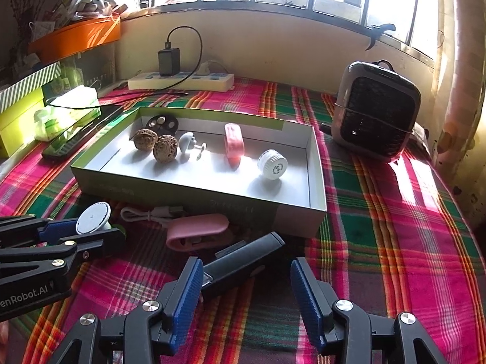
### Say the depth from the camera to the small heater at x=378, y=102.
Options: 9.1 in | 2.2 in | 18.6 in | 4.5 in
9.1 in

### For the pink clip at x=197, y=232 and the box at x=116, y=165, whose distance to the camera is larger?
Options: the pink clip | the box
the box

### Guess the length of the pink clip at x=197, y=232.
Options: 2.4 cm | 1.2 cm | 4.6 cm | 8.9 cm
4.6 cm

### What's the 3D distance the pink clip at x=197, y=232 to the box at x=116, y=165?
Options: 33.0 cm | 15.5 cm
15.5 cm

